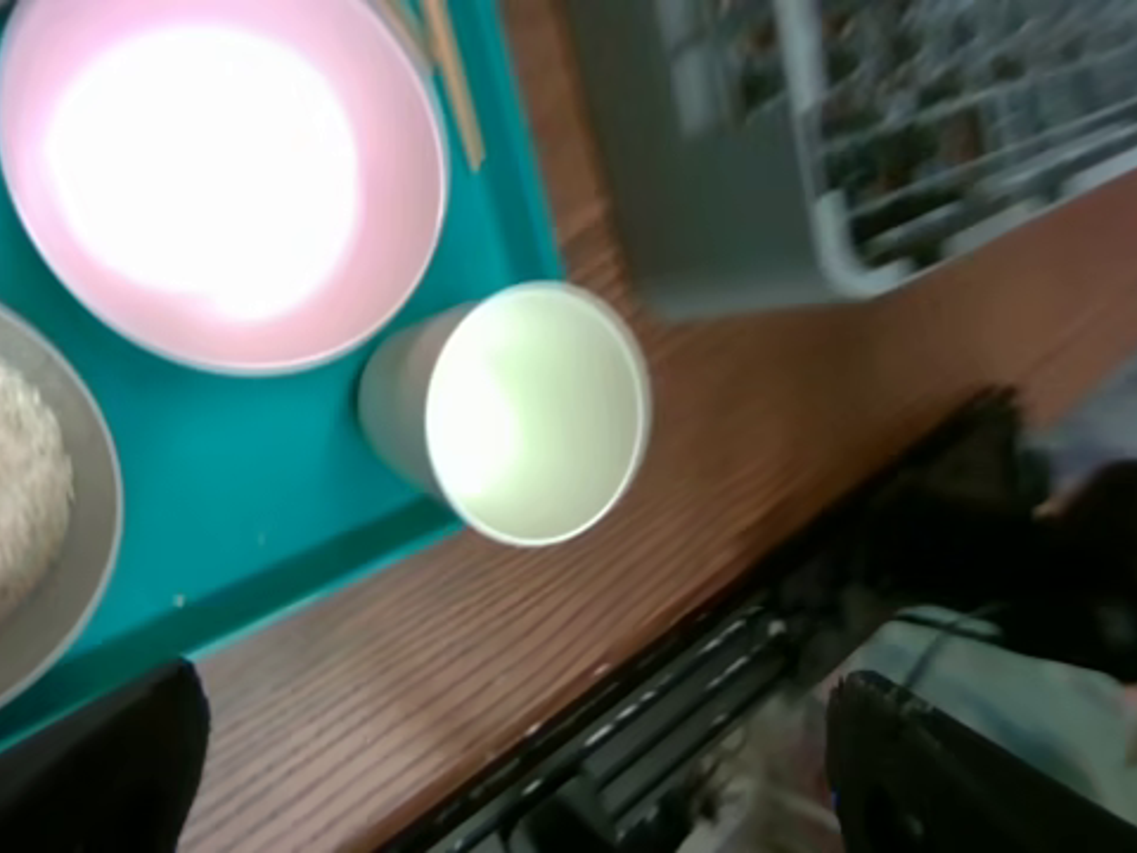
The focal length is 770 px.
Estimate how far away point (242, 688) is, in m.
0.277
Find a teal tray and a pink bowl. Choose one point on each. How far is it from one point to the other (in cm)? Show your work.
Teal tray: at (268, 510), depth: about 27.3 cm
Pink bowl: at (221, 140), depth: about 24.4 cm
Offset in the image plane: about 12.1 cm
Depth offset = 27.3 - 24.4 = 2.9 cm
Total distance = sqrt(offset in the image plane^2 + depth offset^2) = sqrt(12.1^2 + 2.9^2) = 12.4 cm
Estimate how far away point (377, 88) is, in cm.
24.1
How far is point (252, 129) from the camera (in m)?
0.247
